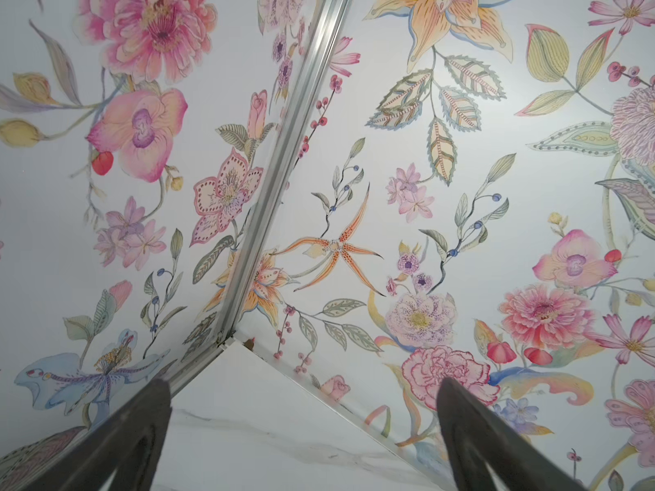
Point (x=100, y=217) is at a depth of 259mm.
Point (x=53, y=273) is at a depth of 241mm.
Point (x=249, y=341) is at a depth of 619mm.
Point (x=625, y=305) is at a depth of 452mm.
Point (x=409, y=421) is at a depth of 574mm.
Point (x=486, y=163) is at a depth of 460mm.
